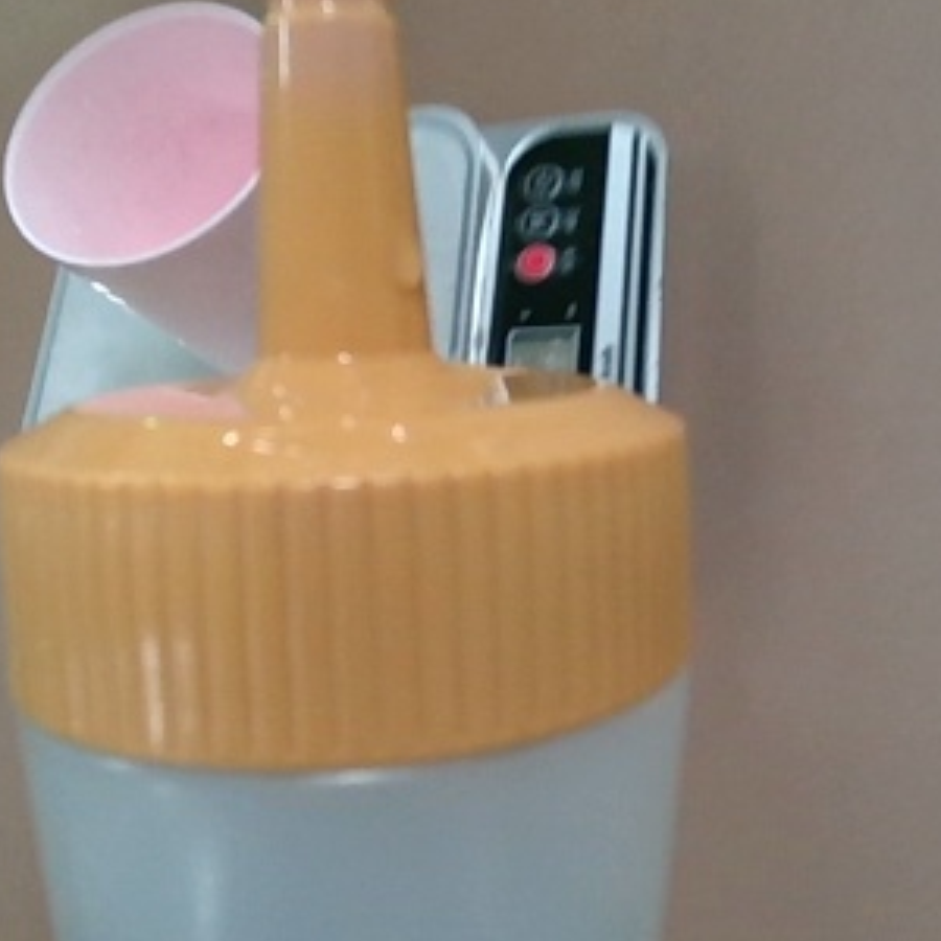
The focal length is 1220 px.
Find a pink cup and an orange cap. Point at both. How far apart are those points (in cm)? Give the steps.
Pink cup: at (130, 167), depth ≈ 30.2 cm
Orange cap: at (362, 553), depth ≈ 8.0 cm
Difference across the image ≈ 12.5 cm
Depth difference = 30.2 − 8.0 = 22.2 cm
Distance = √(difference across the image² + depth difference²) = √(12.5² + 22.2²) = 25.5 cm
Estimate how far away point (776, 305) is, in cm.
36.9
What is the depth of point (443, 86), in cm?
43.8
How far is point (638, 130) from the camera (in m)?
0.38
